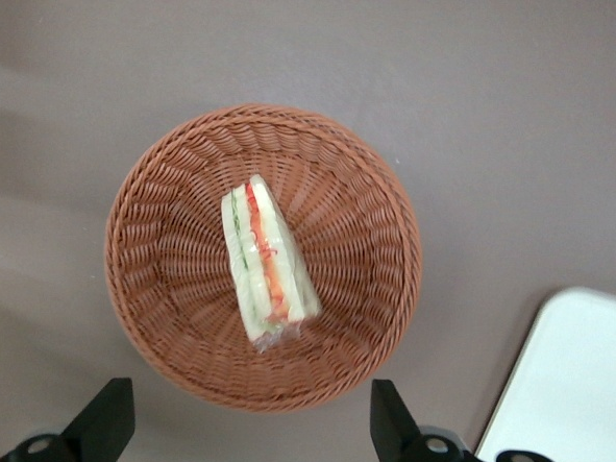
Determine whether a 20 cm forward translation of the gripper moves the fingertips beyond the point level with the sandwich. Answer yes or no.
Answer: Yes.
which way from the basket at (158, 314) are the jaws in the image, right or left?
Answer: right
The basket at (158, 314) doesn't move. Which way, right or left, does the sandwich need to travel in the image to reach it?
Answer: left
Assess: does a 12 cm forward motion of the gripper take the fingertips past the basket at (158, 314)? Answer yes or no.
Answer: No.
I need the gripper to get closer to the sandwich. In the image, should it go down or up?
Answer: up
